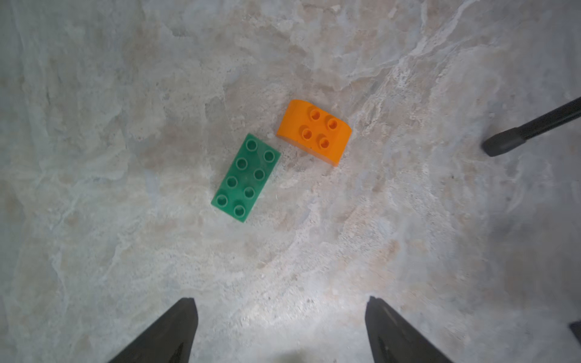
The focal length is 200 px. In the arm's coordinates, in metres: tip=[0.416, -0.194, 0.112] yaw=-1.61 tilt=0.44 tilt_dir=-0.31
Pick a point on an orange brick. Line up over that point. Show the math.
Orange brick: pixel (309, 129)
Spot straight below the gripper: (270, 245)
Gap right in the image ≈ 0.031 m
Gap up in the image ≈ 0.094 m
Image right, in the arm's axes = (cos(yaw), sin(yaw)) = (cos(-1.61), sin(-1.61)) = (-0.039, -0.999)
Image up, in the arm's axes = (-sin(yaw), cos(yaw)) = (0.999, -0.039)
Move = gap right × image right + gap up × image up = 0.031 × (-0.039, -0.999) + 0.094 × (0.999, -0.039) = (0.093, -0.035) m
Target = tip + move = (0.416, -0.194) + (0.093, -0.035) = (0.509, -0.229) m
Length of the move = √(0.093² + (-0.035)²) = 0.099 m
Lined up to begin with (within 0.02 m)? 0.099 ≥ 0.02, so no
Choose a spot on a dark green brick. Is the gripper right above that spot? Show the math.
Dark green brick: pixel (257, 156)
Spot straight below the gripper: (270, 245)
Gap right in the image ≈ -0.012 m
Gap up in the image ≈ 0.074 m
Image right, in the arm's axes = (cos(yaw), sin(yaw)) = (cos(-1.61), sin(-1.61)) = (-0.039, -0.999)
Image up, in the arm's axes = (-sin(yaw), cos(yaw)) = (0.999, -0.039)
Move = gap right × image right + gap up × image up = -0.012 × (-0.039, -0.999) + 0.074 × (0.999, -0.039) = (0.074, 0.009) m
Target = tip + move = (0.416, -0.194) + (0.074, 0.009) = (0.490, -0.185) m
Length of the move = √(0.074² + 0.009²) = 0.075 m
Lined up (within 0.02 m)? 0.075 ≥ 0.02, so no
